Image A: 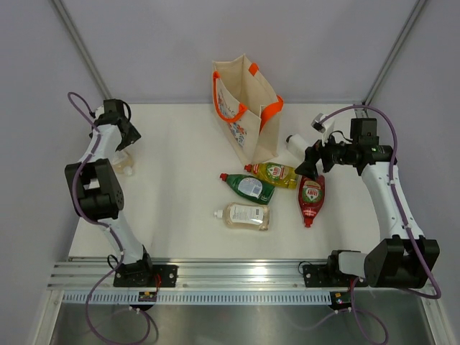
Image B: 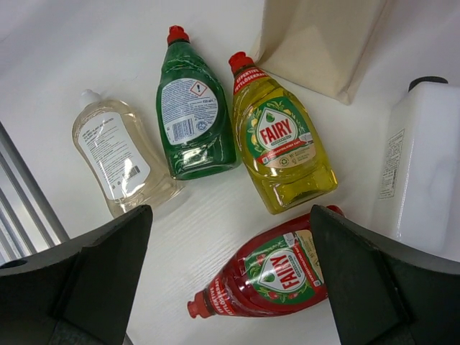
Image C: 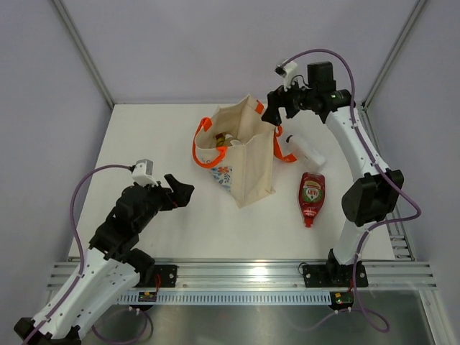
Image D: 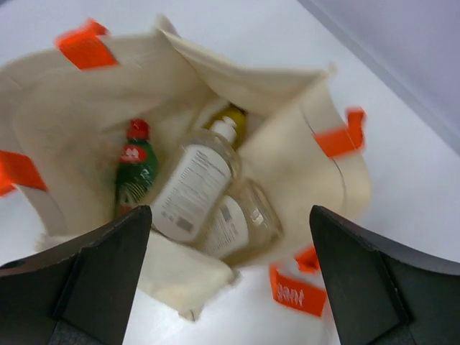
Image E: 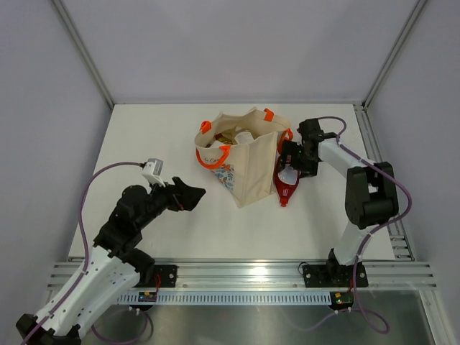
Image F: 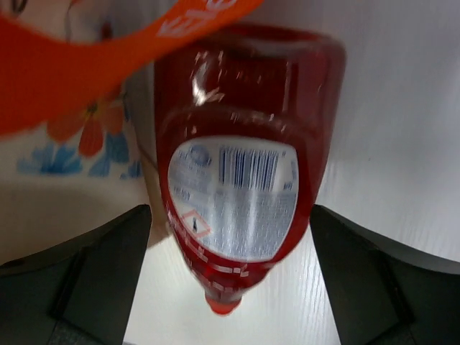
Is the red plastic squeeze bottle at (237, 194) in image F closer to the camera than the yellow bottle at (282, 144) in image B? Yes.
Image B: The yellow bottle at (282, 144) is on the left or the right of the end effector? Right.
